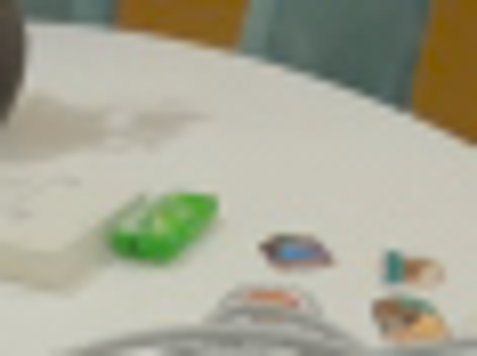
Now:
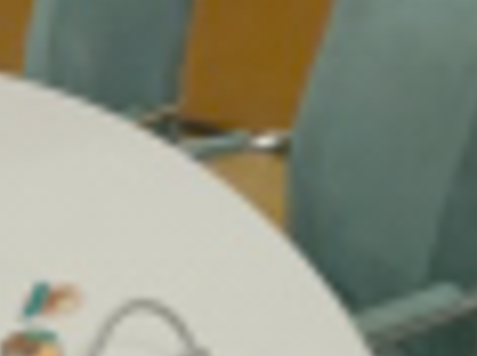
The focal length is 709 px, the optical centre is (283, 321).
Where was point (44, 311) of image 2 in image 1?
[406, 280]
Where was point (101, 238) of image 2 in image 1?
[432, 218]
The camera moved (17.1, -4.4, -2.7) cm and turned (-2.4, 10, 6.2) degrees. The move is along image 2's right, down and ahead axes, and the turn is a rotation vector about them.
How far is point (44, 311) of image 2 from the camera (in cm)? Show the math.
In image 1: (406, 280)
Lens distortion: too large to triangulate
Depth by eye ≈ 50.3 cm
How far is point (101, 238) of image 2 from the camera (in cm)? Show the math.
In image 1: (432, 218)
Lens distortion: too large to triangulate
Depth by eye ≈ 60.5 cm
